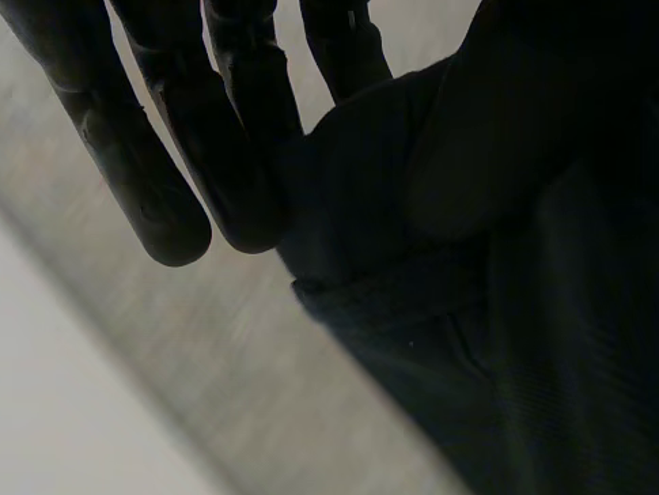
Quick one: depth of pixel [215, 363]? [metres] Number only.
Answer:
0.561
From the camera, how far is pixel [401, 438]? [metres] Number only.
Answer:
0.549
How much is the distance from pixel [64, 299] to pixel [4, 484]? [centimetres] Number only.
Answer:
18.6
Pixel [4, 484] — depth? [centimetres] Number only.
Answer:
48.1
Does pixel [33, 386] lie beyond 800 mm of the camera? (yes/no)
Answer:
No.
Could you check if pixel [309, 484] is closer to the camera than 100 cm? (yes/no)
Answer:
Yes.
